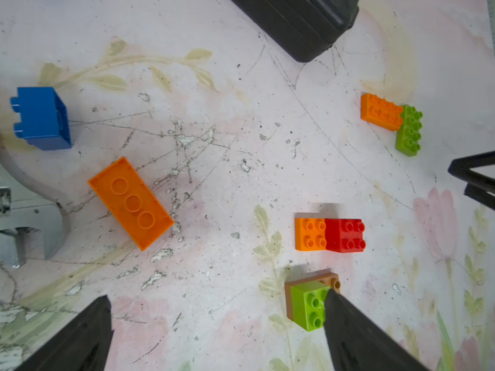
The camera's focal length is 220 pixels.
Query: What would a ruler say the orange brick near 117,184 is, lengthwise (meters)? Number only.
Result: 0.064
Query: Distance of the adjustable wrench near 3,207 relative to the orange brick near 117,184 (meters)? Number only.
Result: 0.070
